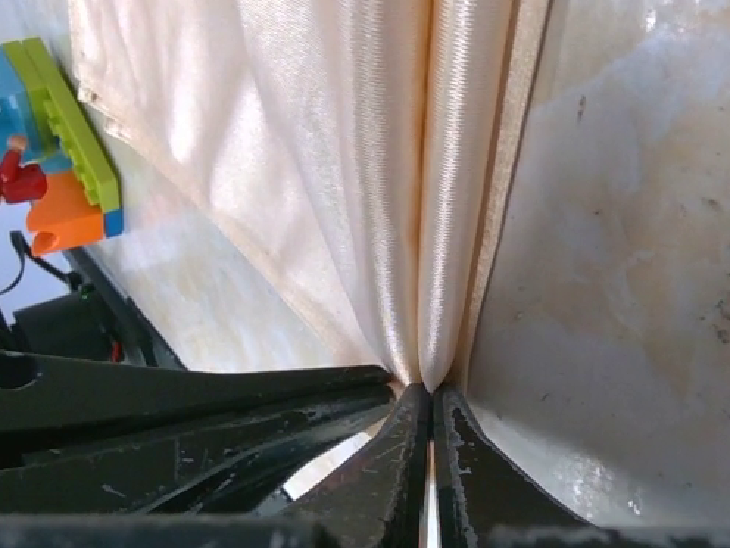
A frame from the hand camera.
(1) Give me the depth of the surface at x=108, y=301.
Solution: Depth: 51.3 centimeters.
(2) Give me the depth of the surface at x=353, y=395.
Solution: Depth: 15.0 centimeters.
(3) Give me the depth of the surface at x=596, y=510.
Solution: Depth: 12.0 centimeters.
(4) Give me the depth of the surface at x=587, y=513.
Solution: Depth: 12.3 centimeters.
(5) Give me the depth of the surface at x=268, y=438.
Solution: Depth: 13.4 centimeters.
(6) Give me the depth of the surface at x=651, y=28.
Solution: Depth: 7.9 centimeters.
